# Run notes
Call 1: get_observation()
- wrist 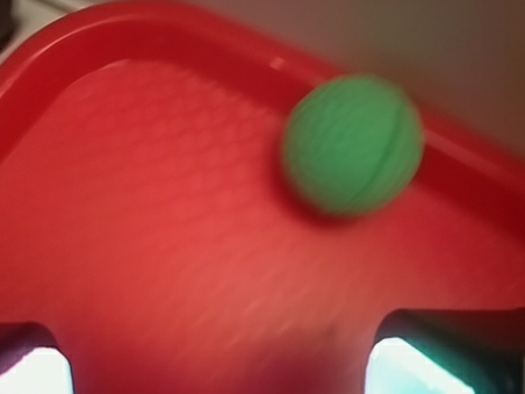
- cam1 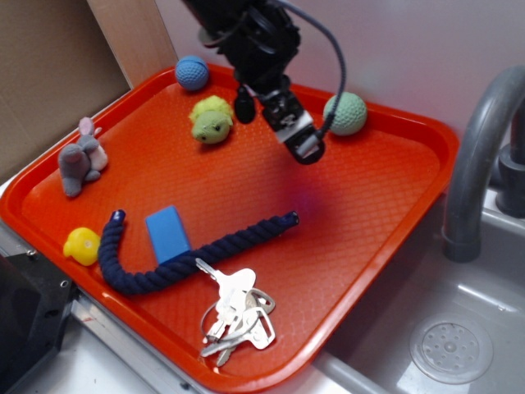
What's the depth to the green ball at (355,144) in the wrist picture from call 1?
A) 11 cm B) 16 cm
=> A
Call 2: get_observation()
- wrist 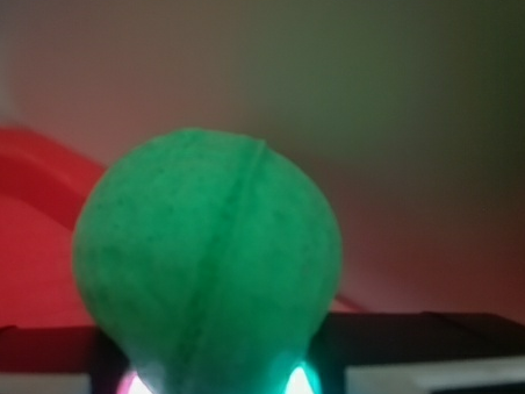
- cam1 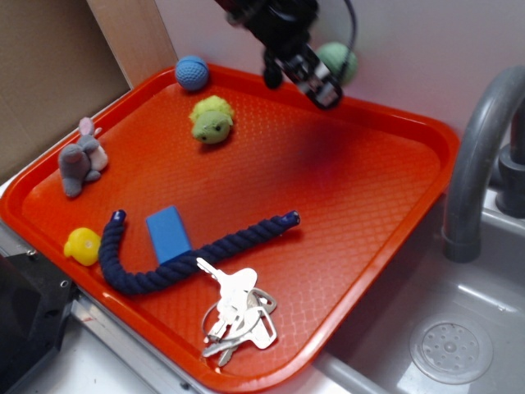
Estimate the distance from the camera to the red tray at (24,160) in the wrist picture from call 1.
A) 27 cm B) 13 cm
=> B
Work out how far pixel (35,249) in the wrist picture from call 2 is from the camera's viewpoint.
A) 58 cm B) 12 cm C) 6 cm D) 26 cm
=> B
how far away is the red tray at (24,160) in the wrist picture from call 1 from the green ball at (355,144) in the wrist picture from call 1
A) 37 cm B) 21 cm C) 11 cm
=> C
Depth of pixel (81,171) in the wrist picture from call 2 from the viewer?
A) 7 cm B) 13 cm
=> B
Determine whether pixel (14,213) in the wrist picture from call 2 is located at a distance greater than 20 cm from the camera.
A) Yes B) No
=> B
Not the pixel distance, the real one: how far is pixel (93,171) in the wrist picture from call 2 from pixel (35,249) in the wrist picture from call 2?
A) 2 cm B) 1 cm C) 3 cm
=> C
